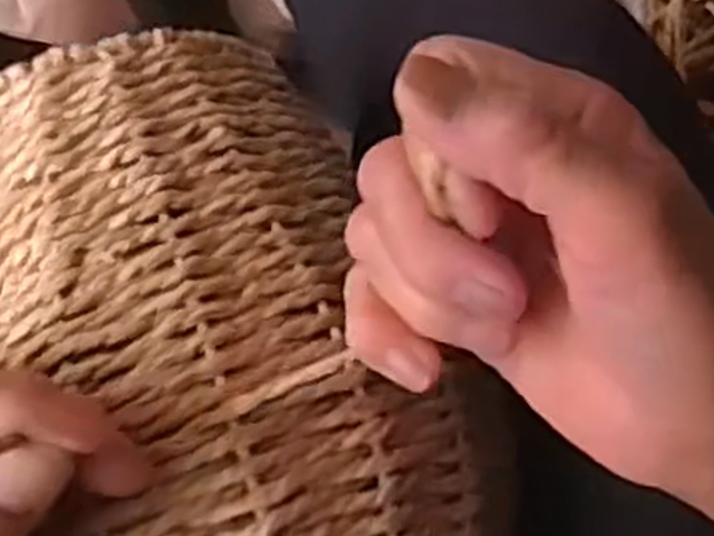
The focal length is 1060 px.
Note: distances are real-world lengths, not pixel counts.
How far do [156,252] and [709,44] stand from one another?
0.476m

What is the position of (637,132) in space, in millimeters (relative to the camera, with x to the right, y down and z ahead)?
(65, -31, 239)

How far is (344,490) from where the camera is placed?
296 millimetres

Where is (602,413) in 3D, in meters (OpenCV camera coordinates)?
(0.060, 0.036, 0.258)

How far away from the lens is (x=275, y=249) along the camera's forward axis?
0.326 metres

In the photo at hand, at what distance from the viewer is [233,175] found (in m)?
0.343

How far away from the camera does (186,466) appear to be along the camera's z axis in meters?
0.291

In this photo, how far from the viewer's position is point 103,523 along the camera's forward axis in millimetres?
290

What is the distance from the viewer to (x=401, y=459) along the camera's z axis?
0.302 meters

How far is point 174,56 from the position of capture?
0.374 meters

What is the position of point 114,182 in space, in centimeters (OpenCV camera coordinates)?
(-6.7, -2.7, 33.8)

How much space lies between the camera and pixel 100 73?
0.363 metres

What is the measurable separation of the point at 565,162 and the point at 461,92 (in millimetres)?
27

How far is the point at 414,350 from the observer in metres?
0.264

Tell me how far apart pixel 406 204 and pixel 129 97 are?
14.2 centimetres
